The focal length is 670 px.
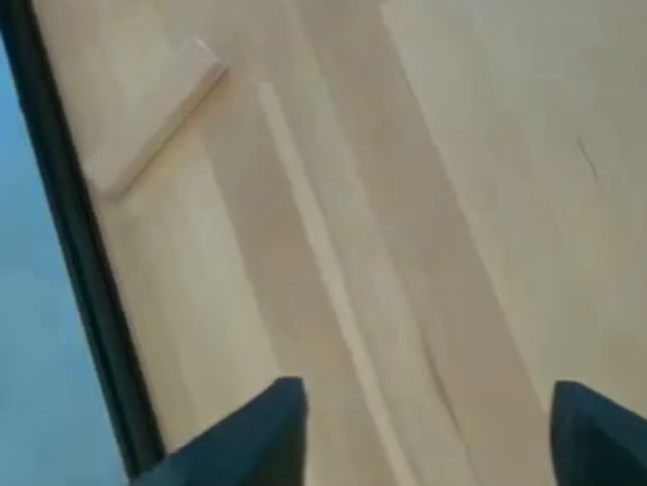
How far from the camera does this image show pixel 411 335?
1.279 ft

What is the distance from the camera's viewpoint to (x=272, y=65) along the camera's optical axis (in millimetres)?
454

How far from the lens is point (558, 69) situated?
14.72 inches

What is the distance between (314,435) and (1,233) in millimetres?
1554

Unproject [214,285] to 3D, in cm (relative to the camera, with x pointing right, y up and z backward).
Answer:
(-7.1, -2.9, -45.1)

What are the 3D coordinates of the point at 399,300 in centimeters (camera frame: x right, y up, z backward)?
(4.5, -3.4, -39.6)

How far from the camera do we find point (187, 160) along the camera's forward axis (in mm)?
474

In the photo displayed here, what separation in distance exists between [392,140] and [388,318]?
0.108 metres

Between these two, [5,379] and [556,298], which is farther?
[5,379]

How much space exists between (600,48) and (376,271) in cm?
17.6

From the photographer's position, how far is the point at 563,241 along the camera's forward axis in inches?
14.18

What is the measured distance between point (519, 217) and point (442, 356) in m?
0.090

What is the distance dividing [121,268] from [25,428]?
1336 mm

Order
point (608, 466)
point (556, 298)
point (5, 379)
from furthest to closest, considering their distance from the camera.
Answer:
point (5, 379)
point (556, 298)
point (608, 466)

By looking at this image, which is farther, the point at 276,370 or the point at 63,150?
the point at 63,150

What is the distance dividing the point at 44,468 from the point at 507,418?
149.7 cm

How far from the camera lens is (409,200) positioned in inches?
15.81

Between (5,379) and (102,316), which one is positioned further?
(5,379)

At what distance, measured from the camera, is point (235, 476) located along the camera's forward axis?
0.229ft

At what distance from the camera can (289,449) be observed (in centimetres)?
8.4

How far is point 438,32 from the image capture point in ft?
1.338

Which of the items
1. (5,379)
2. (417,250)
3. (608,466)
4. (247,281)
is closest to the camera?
(608,466)

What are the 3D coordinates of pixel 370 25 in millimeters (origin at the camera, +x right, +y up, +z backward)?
(30, 134, -428)
